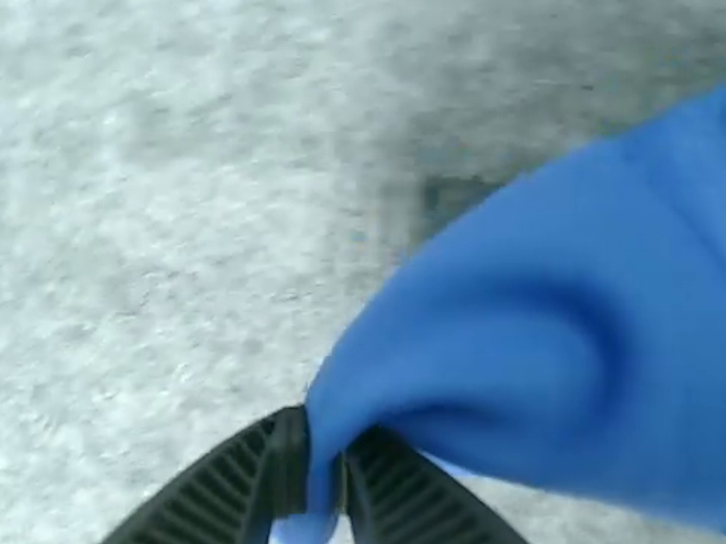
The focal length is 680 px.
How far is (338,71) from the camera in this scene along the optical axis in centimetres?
18.0

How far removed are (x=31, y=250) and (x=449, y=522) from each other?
0.151m

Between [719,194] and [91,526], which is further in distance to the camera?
[91,526]

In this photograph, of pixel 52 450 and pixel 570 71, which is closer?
pixel 570 71

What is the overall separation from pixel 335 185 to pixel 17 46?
0.093 meters

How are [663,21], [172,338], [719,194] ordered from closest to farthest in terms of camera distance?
[719,194] < [663,21] < [172,338]

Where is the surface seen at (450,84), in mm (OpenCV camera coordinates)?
(22, -48, 179)

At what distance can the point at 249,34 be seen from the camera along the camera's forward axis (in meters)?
0.181

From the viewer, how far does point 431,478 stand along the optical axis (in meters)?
0.107

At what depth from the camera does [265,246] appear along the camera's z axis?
0.189m

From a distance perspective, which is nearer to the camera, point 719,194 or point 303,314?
point 719,194

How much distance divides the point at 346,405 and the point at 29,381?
0.413ft

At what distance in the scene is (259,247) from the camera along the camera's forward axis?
18.9cm

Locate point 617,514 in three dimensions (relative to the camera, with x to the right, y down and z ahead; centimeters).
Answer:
(7.3, 6.9, 19.3)

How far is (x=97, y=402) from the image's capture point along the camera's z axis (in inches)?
7.88

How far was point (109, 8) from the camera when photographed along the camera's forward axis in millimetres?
183

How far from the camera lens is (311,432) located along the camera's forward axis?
0.393ft

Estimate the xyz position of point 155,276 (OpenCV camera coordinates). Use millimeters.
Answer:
(-59, 1, 193)

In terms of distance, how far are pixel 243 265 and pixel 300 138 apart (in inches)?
1.51

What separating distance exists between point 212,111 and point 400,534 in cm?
12.8

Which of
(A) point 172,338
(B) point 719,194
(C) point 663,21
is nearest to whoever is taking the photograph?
(B) point 719,194

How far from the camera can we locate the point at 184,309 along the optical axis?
7.63 inches
